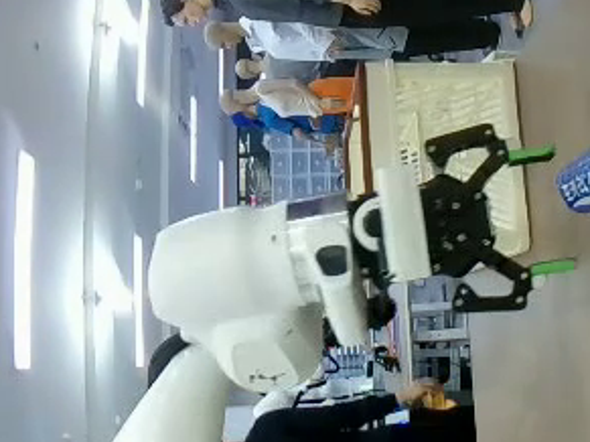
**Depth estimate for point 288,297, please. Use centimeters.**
53.7

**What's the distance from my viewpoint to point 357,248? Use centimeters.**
51.0

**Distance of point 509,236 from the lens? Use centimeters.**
88.6

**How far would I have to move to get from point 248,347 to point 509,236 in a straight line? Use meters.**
0.453

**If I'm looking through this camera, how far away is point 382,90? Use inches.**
33.5

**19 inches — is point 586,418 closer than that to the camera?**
no

